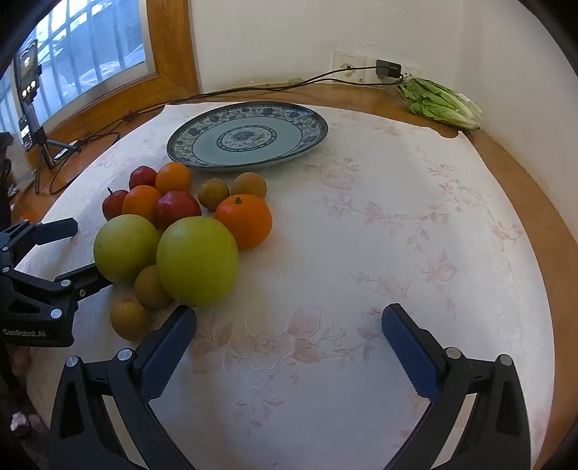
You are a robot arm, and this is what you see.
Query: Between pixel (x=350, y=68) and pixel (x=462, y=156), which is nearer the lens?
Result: Pixel (x=462, y=156) is nearer the lens.
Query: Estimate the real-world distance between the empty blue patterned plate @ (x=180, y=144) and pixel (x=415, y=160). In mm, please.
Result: 267 millimeters
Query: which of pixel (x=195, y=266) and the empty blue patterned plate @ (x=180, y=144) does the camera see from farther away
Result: The more distant is the empty blue patterned plate @ (x=180, y=144).
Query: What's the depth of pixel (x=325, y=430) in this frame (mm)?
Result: Estimated at 77 millimeters.
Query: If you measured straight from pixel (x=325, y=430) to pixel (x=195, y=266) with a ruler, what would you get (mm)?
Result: That's roughly 98 millimeters.
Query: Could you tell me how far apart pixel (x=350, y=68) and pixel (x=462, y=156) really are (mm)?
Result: Just about 385 millimeters.
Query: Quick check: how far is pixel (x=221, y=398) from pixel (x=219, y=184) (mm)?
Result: They're about 136 millimeters apart.
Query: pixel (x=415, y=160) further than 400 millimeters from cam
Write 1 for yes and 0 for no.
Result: 0
